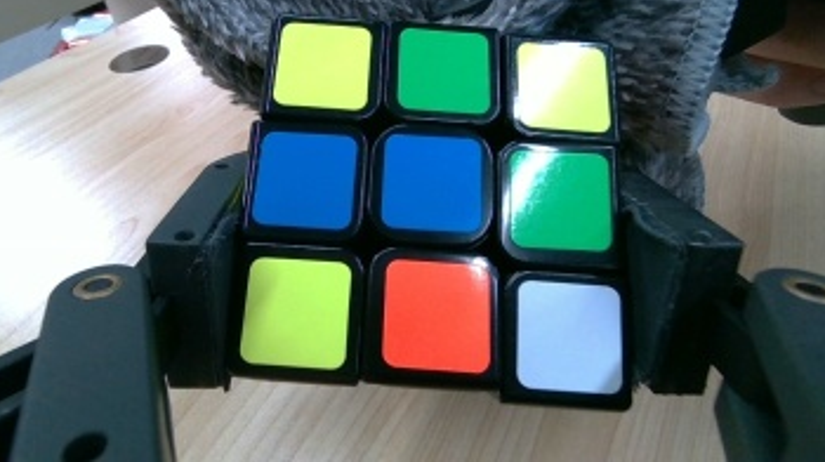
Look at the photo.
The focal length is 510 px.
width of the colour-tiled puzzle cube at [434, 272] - 6 centimetres.
